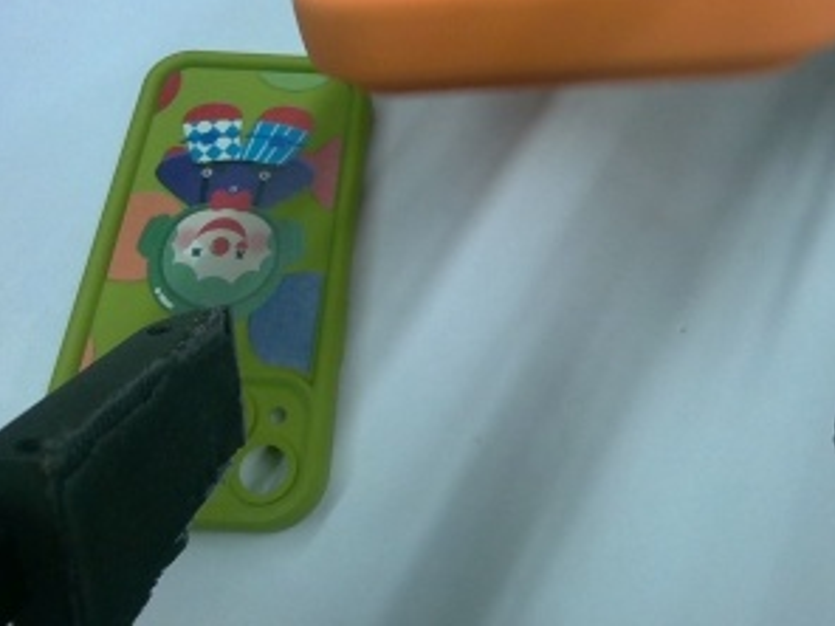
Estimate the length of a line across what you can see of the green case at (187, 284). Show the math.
Physical span ≈ 7.6 cm
Edge pixels: (86, 272), (344, 303)
Apparent span = sqrt((344 - 86)^2 + (303 - 272)^2) = 260 px
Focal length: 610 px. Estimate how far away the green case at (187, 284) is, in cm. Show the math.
Distance from the camera = focal length * physical span / apparent span = 610 * 7.6 / 260 = 17.8 cm
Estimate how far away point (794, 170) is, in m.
0.22
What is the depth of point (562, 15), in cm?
12.5
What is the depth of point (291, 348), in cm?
17.3
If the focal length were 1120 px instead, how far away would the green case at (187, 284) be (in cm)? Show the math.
Distance from the camera = focal length * physical span / apparent span = 1120 * 7.6 / 260 = 32.7 cm
